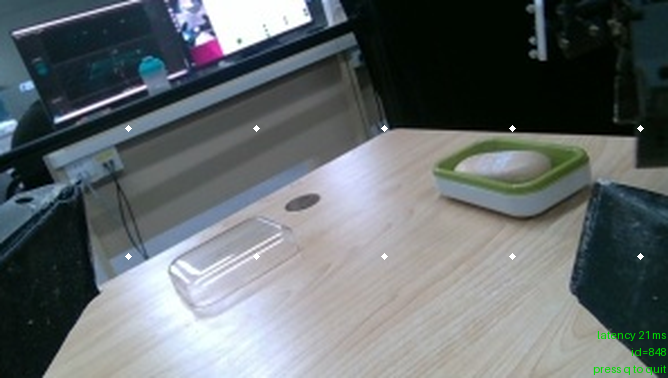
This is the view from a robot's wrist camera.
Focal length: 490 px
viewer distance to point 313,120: 1.75 metres
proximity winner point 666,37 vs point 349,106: Point 666,37
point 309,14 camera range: 1.94 metres
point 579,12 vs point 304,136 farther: Point 304,136
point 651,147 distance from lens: 0.35 metres
